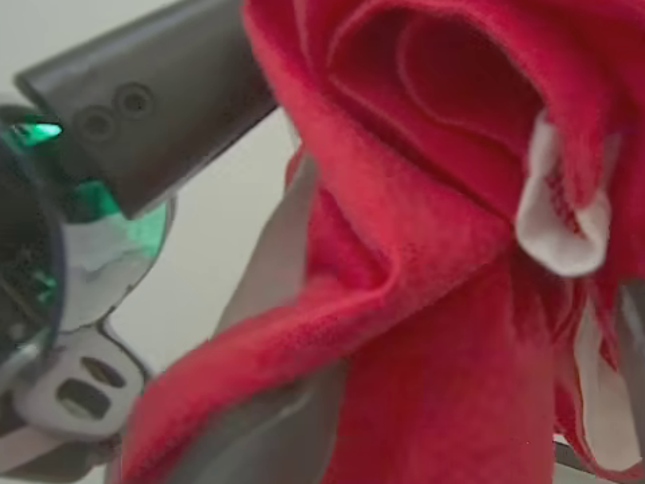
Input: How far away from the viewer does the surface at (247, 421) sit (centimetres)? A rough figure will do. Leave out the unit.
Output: 9
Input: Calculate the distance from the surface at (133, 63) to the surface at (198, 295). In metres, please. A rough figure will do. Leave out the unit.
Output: 0.89
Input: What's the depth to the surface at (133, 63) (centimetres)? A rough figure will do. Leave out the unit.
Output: 12
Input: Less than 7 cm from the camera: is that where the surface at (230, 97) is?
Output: No.
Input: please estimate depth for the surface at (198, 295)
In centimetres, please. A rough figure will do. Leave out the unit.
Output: 100
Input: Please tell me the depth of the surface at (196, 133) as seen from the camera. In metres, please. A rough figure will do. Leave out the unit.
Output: 0.13
